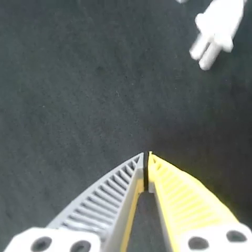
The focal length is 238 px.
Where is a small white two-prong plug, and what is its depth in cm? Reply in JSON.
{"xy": [216, 31], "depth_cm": 12.1}
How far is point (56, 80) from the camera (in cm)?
14.4
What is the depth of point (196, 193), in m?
0.095
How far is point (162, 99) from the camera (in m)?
0.135
